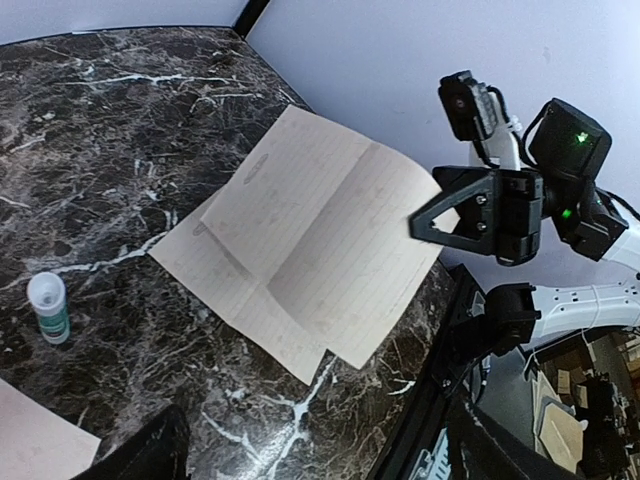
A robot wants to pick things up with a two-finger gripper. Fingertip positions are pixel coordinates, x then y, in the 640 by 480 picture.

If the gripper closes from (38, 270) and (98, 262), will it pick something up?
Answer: No

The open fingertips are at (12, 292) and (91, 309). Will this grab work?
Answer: Yes

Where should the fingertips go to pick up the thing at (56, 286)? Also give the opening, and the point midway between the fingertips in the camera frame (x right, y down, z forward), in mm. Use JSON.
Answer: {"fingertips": [[19, 315], [80, 300]], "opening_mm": 46, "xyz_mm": [-171, 44, 176]}

